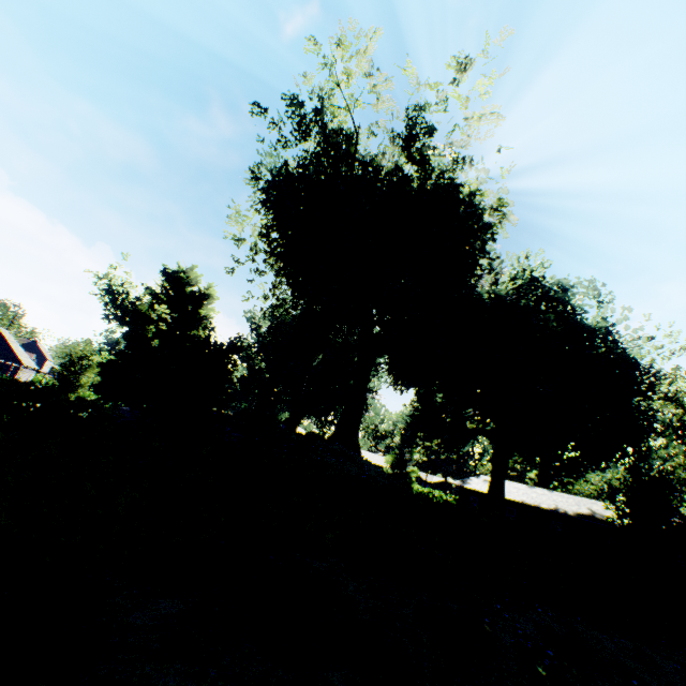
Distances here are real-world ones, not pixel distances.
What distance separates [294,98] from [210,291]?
40.5 m

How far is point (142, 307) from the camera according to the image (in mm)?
41250

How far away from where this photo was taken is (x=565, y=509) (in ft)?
114

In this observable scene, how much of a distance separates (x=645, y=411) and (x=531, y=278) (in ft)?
46.1

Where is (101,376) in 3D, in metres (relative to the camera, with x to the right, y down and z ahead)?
(-32.22, 4.50, 45.72)

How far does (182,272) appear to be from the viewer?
52.2 meters

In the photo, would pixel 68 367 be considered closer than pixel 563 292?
Yes

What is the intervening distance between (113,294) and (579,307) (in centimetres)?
5101

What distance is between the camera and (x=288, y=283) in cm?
3788

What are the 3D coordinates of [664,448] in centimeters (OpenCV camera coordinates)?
(2983, 981, 3188)

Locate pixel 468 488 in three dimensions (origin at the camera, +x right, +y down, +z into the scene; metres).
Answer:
(15.89, 18.33, 43.28)

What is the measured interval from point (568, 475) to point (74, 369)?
145ft

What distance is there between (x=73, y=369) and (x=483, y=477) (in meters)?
48.4

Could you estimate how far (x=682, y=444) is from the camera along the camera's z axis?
101ft

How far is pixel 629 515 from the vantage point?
21.7 m

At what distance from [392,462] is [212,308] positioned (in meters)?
52.1

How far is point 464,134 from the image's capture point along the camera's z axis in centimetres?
1766

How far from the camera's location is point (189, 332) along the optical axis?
49.5 metres

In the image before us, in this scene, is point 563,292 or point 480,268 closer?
point 480,268

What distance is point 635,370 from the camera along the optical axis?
1107 inches
